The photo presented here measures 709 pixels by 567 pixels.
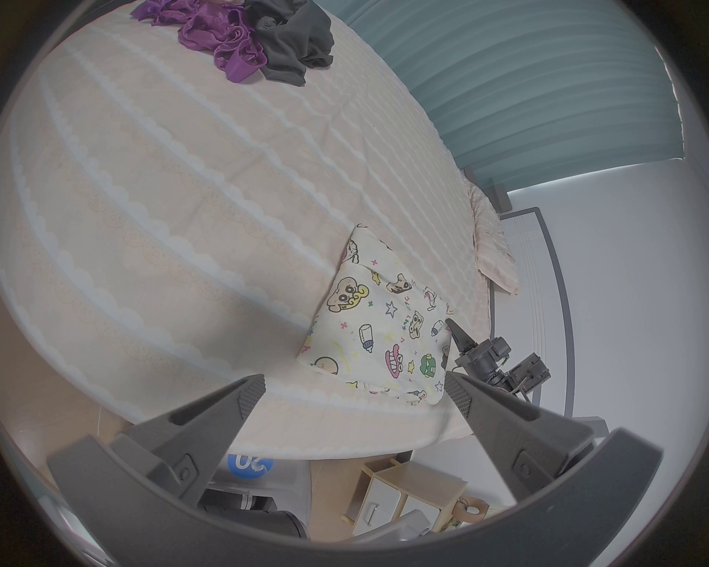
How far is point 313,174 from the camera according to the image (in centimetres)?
24.4

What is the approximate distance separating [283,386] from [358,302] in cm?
12.5

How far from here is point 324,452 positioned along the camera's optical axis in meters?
0.197

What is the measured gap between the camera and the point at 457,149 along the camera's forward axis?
1185 millimetres

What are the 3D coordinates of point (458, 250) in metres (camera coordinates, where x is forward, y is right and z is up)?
(0.644, 0.387, 0.122)

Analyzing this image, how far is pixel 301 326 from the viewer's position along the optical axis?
206 millimetres

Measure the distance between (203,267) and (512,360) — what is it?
121.2cm

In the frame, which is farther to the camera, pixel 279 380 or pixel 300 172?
pixel 300 172

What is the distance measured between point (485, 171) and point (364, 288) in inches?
70.90

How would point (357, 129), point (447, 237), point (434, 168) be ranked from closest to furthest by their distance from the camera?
point (357, 129)
point (447, 237)
point (434, 168)

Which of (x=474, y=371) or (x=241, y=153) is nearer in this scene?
(x=241, y=153)

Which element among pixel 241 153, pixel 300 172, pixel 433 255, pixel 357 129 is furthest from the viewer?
pixel 433 255

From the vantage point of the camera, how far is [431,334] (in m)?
0.335

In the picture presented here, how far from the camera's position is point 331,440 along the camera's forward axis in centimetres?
20.5

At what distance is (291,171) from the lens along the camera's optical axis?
0.220 m

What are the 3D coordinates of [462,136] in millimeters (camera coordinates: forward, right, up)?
(1068, 809, 1083)

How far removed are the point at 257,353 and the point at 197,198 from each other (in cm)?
16.3

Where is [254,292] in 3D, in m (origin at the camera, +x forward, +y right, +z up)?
(0.176, -0.098, -0.009)

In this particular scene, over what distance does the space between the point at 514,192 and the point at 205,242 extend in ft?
6.616

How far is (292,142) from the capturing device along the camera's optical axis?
22.5 centimetres

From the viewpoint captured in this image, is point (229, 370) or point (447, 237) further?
point (447, 237)

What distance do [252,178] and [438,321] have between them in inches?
14.57

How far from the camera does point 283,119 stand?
217mm
